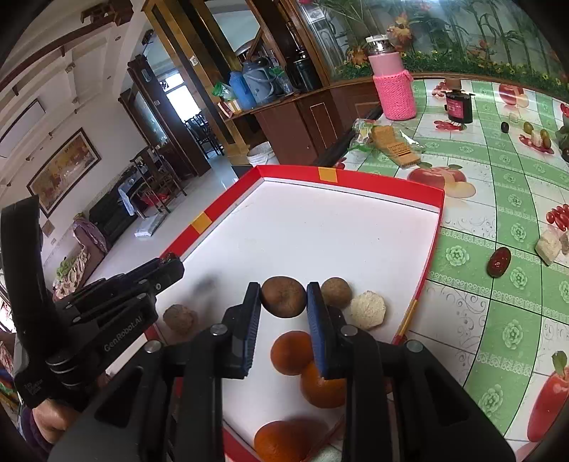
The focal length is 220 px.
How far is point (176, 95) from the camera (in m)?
3.688
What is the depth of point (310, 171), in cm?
25.9
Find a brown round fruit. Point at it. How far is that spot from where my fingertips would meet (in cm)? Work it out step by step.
Where the fingertips would meet: at (283, 295), depth ~ 12.9 cm
Brown round fruit: at (283, 294), depth ~ 10.9 cm
Forward = object depth - fingertip depth = 10.9 - 12.9 = -2.0 cm
Right of the fingertips ~ 0.0 cm
Down from the fingertips ~ -0.6 cm
Distance = sqrt(forward**2 + right**2 + down**2) = sqrt((-2.0)**2 + 0.0**2 + (-0.6)**2) = 2.1 cm
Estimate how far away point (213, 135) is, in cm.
380.1
